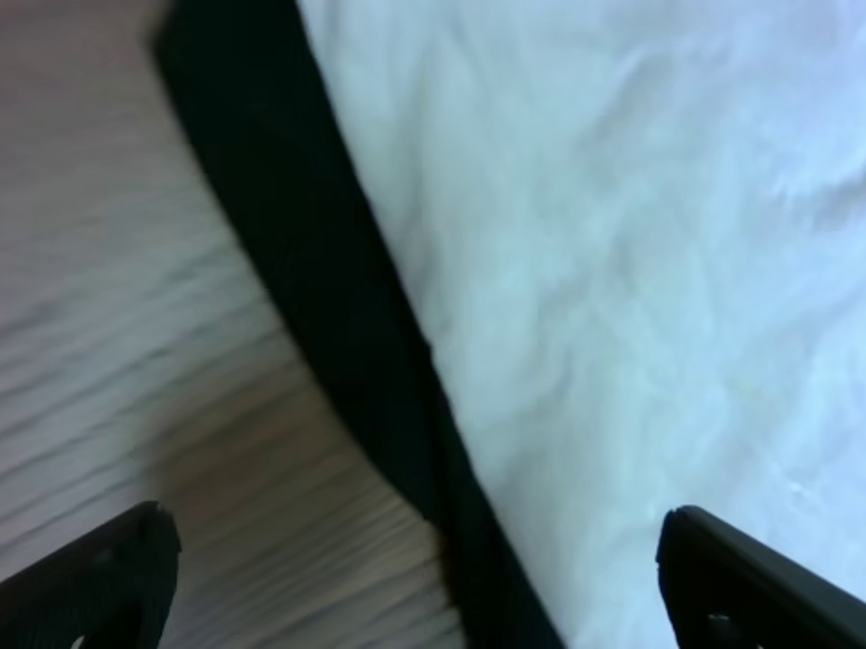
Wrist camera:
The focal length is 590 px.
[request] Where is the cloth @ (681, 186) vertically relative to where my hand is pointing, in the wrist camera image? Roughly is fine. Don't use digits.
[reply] Three centimetres up
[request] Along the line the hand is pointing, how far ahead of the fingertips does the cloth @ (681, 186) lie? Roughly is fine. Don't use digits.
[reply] Fifteen centimetres
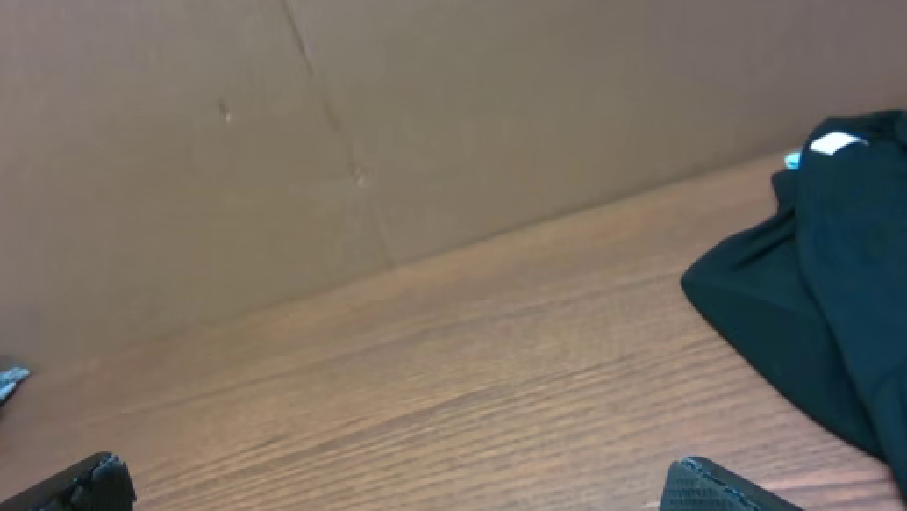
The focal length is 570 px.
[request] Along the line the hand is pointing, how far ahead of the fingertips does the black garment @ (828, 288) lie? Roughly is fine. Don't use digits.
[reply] Twenty-three centimetres
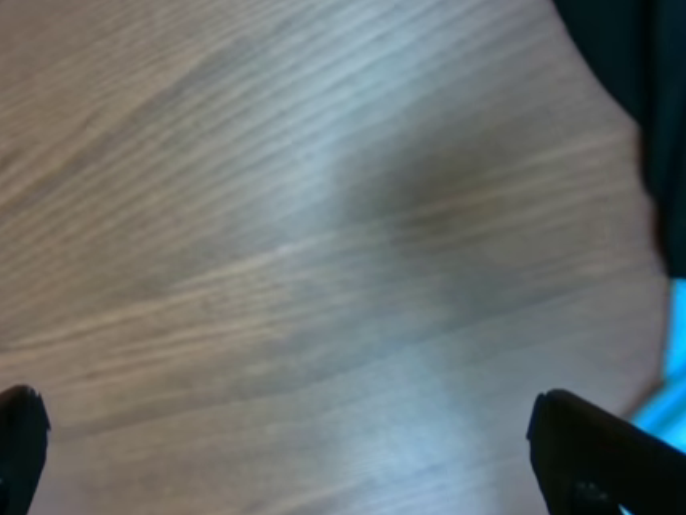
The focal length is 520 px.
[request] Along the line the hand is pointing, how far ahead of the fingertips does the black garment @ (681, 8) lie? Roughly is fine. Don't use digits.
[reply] Seventeen centimetres
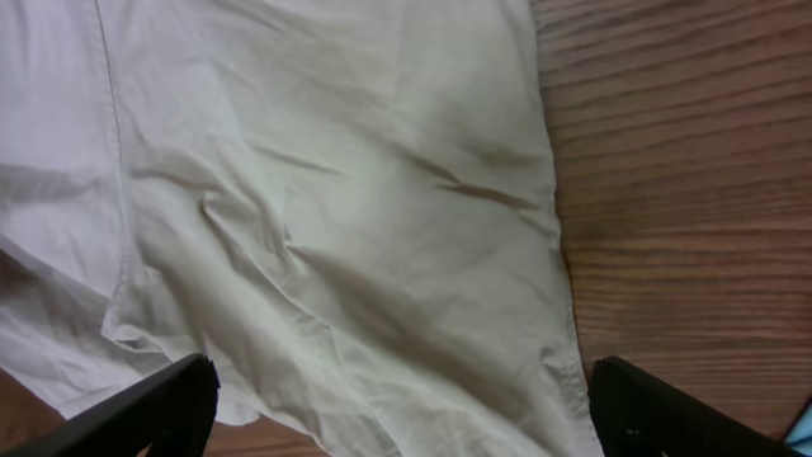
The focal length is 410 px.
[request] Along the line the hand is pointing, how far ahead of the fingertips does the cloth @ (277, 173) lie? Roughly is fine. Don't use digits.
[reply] Nineteen centimetres
